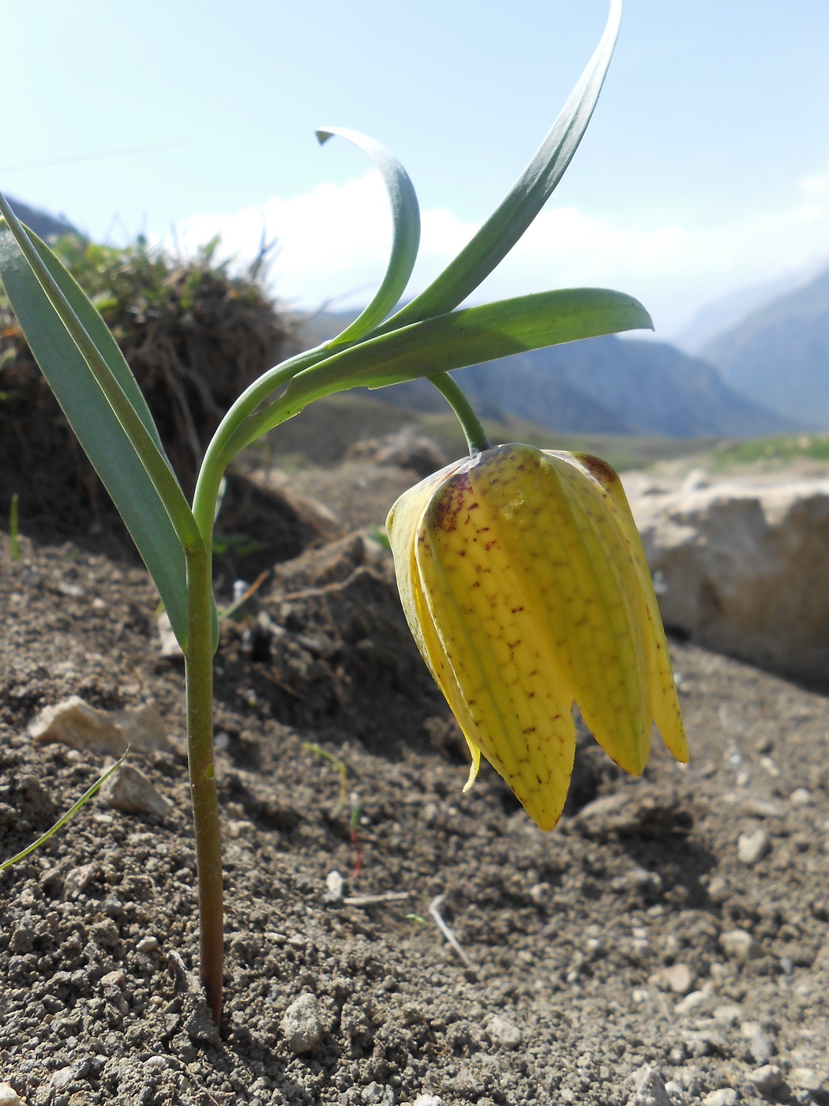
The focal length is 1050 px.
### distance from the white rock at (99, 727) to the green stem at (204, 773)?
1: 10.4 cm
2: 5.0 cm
2

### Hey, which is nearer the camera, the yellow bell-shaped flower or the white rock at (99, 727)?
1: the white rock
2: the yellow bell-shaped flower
2

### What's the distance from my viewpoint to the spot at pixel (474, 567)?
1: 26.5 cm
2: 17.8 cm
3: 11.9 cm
3

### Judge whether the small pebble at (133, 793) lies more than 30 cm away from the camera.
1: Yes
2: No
2

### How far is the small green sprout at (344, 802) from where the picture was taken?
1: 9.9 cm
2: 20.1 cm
2

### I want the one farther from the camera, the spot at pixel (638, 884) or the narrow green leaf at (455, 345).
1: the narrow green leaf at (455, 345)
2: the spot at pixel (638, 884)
2

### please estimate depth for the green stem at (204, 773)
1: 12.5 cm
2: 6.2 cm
1

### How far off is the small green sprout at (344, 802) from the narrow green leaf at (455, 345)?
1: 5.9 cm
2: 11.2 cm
2

